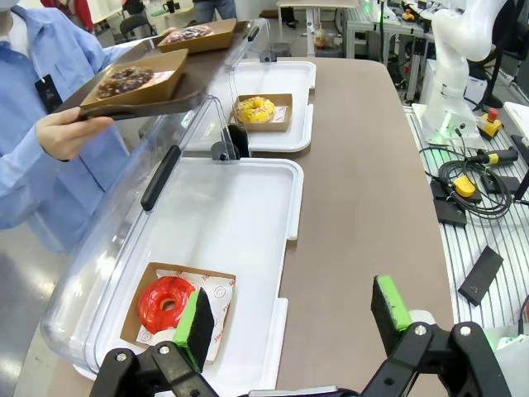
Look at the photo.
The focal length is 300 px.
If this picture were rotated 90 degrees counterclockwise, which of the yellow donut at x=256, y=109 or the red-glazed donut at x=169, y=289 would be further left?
The yellow donut
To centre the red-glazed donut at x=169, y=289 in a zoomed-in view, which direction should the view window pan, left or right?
Left
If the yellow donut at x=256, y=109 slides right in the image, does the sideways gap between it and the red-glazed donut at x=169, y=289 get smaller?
No
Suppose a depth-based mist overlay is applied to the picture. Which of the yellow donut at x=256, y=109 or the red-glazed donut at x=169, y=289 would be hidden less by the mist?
The red-glazed donut
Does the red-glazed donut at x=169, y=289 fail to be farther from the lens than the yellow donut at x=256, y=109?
Yes
